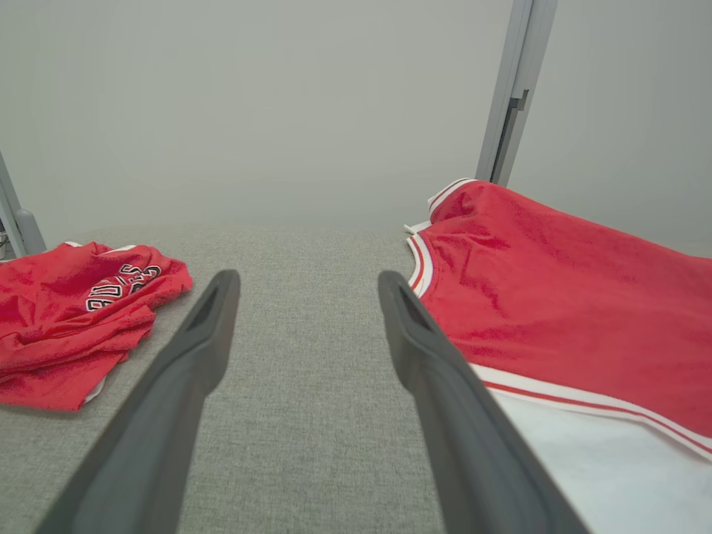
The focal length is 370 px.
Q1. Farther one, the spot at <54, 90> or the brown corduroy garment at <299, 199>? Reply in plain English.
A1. There isn't a brown corduroy garment in this view.

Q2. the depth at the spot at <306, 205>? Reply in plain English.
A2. Relative to the camera, the spot at <306, 205> sits at a depth of 74.0 centimeters.

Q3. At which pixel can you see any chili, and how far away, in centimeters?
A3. The camera can't see the chili from here.

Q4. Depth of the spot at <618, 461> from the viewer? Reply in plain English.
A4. In this image, the depth of the spot at <618, 461> is roughly 19.9 centimeters.

